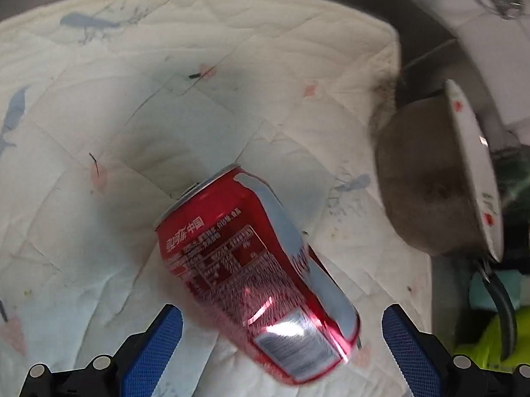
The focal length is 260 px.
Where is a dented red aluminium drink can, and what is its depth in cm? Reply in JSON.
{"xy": [227, 239], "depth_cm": 9.6}
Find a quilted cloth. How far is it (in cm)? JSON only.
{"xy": [83, 112], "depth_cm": 11.9}
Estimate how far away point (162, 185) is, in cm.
14.6
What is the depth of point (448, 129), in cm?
16.2
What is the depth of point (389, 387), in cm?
22.0
